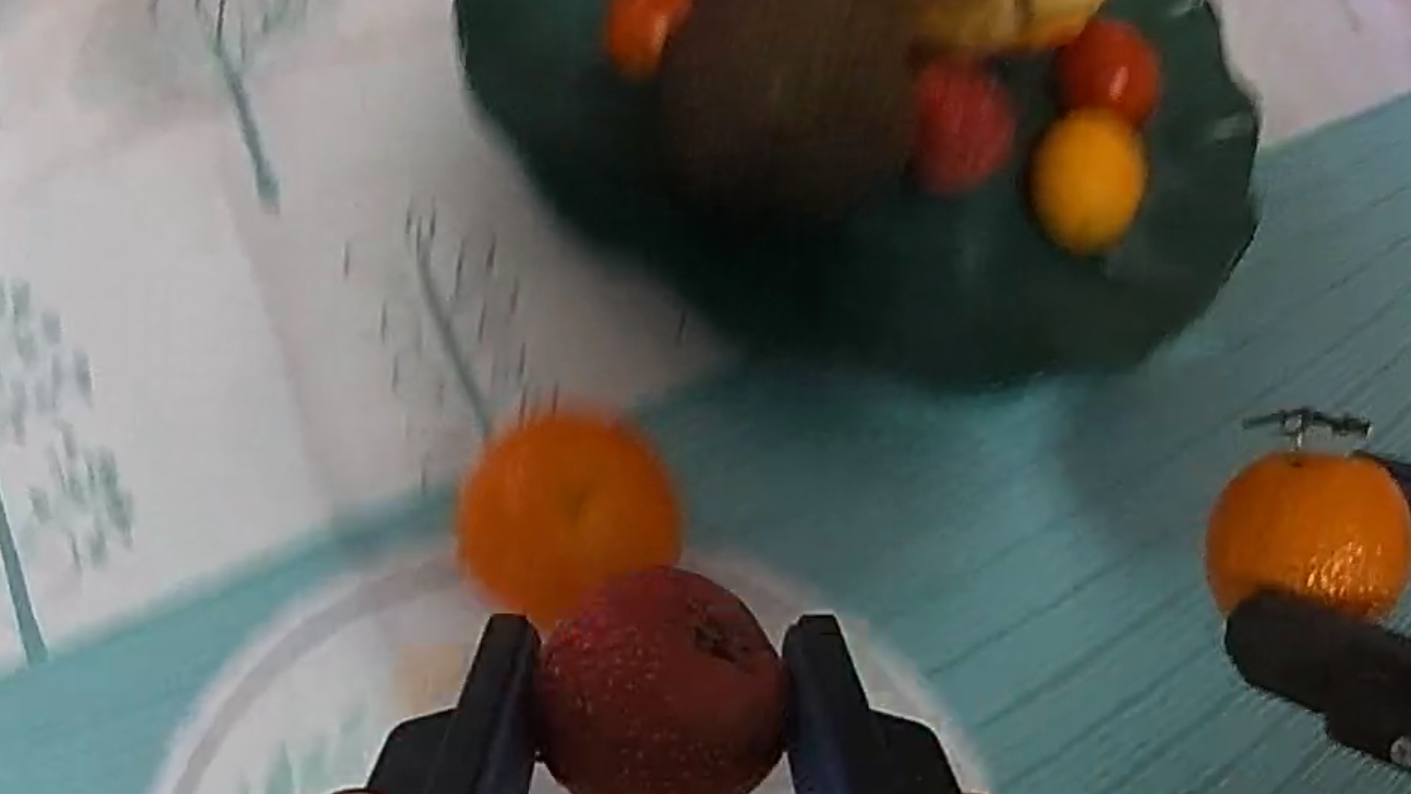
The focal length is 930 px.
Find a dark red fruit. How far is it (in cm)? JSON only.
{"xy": [655, 684], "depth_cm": 10.2}
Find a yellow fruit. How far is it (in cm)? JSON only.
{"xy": [1090, 163], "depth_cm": 21.4}
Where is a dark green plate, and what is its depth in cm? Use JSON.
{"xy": [939, 292], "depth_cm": 22.0}
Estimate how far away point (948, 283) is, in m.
0.222
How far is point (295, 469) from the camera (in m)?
0.205
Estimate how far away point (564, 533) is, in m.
0.170
